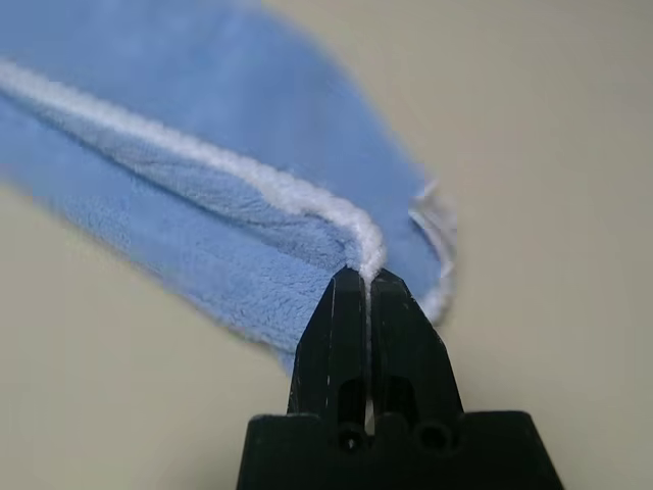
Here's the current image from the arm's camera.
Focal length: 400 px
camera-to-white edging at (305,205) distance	15 centimetres
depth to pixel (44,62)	18 centimetres
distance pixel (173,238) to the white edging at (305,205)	5 centimetres
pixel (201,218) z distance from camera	16 centimetres
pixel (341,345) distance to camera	9 centimetres
